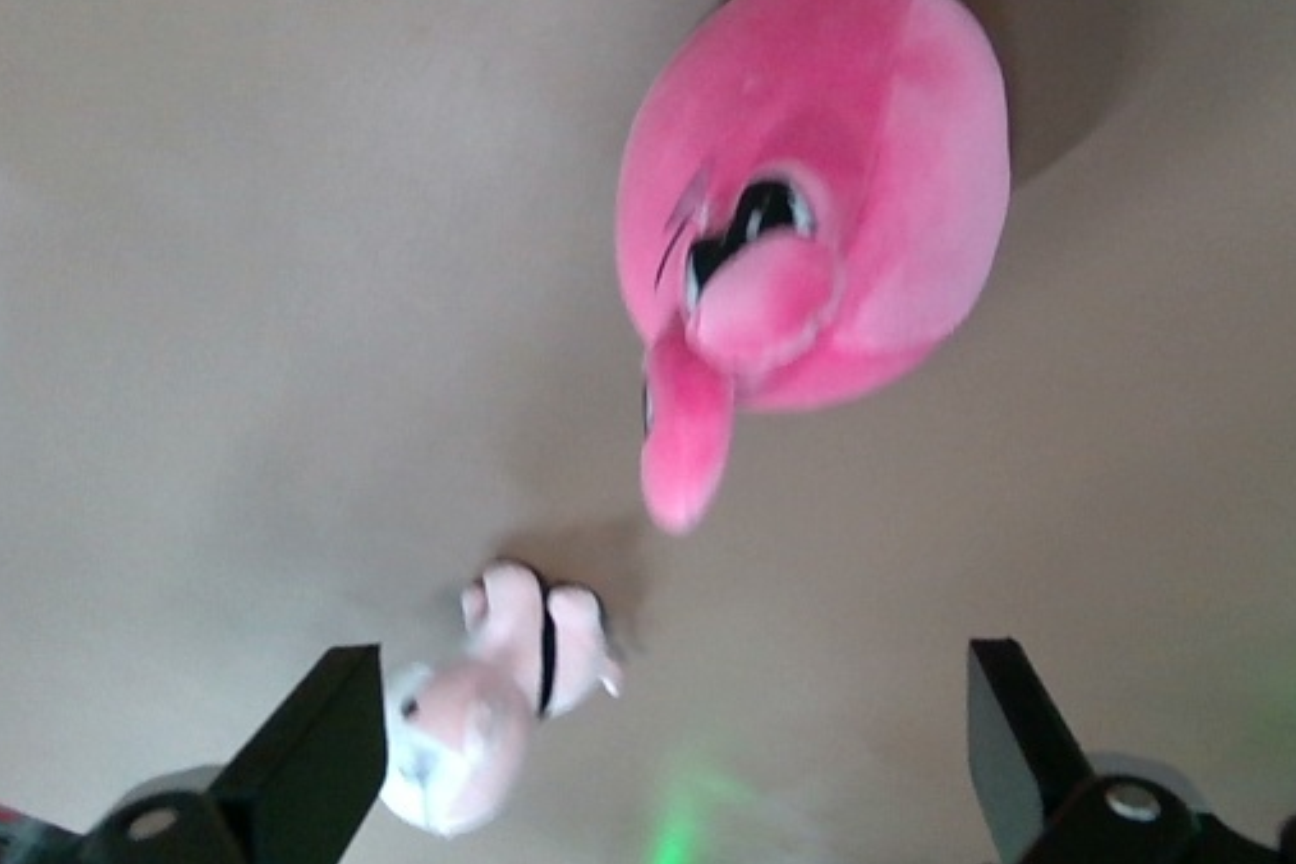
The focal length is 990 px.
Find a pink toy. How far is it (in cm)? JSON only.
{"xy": [814, 190], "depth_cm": 29.2}
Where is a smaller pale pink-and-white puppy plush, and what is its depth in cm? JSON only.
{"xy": [461, 724], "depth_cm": 65.1}
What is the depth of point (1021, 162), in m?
0.447
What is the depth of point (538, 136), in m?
0.485
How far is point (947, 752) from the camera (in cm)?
82.9
